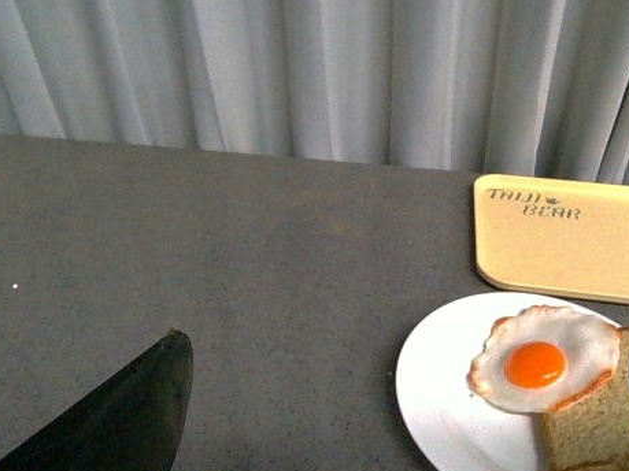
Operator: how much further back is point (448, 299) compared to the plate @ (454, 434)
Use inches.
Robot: 5.3
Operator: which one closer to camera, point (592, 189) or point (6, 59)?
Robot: point (592, 189)
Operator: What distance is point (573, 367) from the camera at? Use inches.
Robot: 14.0
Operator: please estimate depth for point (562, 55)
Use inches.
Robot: 24.2
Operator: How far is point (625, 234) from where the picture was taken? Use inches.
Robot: 22.2
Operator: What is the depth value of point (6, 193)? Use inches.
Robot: 27.4
